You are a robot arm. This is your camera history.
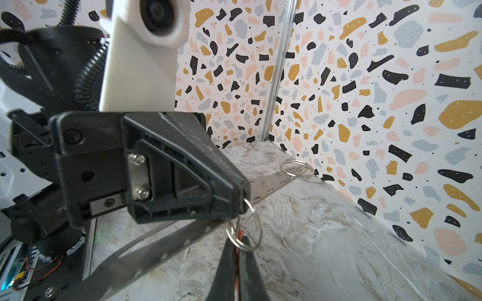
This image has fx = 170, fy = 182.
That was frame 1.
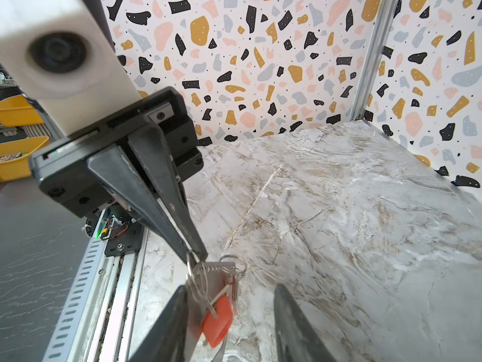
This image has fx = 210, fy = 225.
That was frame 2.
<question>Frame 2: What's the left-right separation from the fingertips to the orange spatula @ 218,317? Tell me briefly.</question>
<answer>Maybe 5 mm left.</answer>
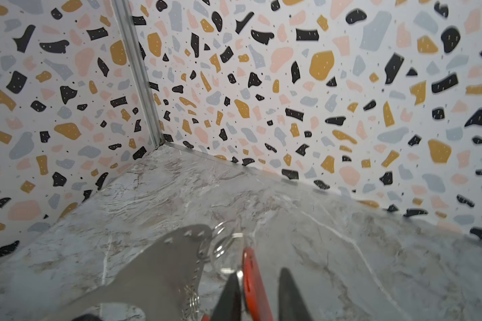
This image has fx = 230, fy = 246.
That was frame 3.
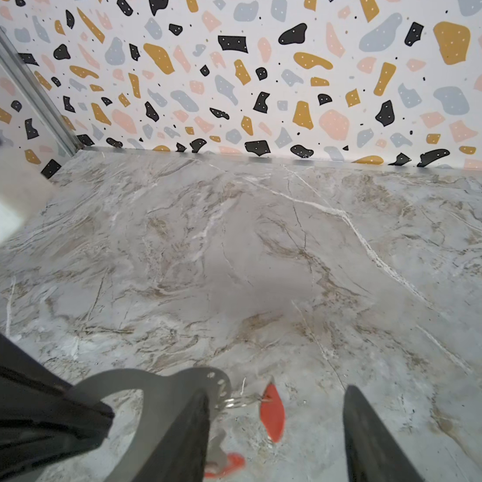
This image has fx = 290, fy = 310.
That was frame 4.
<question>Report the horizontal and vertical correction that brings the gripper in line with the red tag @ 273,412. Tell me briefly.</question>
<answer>Go 1 mm left and 224 mm down.</answer>
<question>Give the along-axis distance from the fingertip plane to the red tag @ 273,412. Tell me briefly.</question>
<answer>146 mm.</answer>
